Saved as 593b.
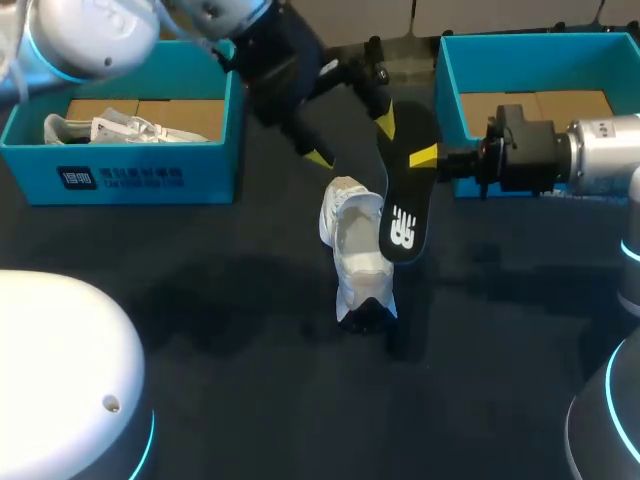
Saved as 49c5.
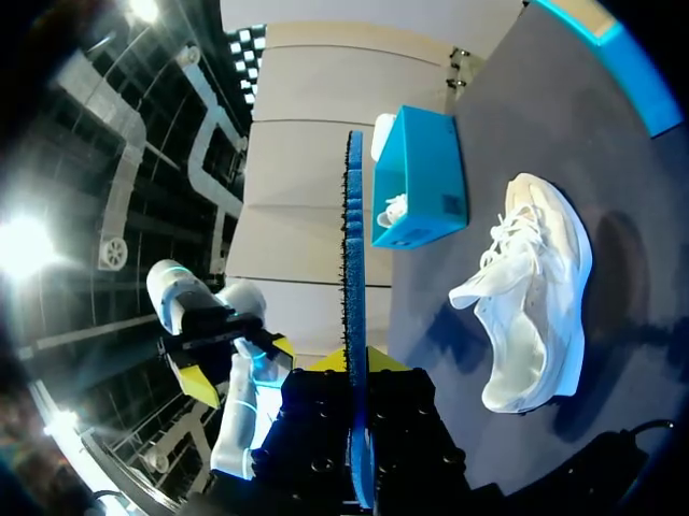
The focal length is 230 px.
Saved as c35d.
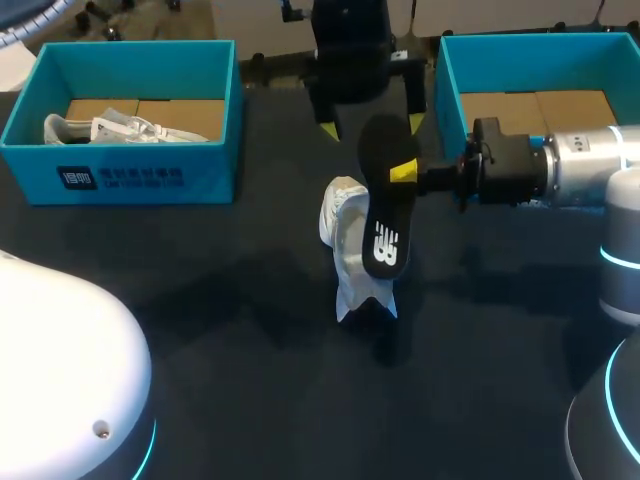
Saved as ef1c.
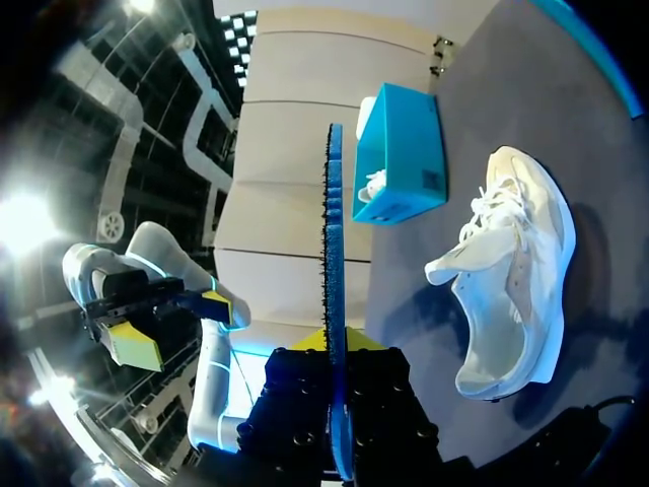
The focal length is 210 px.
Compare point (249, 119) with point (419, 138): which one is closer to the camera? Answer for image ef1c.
Point (419, 138)

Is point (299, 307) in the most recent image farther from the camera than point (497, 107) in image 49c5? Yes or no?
Yes

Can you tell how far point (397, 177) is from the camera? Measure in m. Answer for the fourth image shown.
0.381 m

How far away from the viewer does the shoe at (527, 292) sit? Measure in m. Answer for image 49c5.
0.157 m

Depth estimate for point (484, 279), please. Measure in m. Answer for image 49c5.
0.169 m

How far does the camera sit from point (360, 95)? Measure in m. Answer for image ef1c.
1.607 m

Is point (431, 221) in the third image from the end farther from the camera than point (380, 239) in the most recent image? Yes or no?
No

